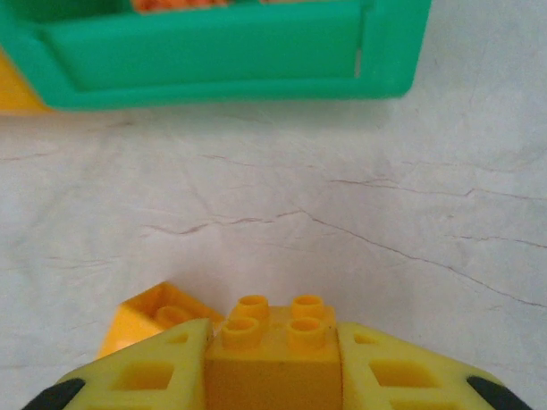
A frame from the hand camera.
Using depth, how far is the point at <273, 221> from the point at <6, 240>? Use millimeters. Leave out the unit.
132
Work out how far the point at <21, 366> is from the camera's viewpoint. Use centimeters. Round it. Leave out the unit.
17
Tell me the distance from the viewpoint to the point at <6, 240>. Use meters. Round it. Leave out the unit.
0.17
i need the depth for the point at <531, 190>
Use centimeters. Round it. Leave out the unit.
12
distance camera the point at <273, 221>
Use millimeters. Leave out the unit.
140
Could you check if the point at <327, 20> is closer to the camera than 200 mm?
yes
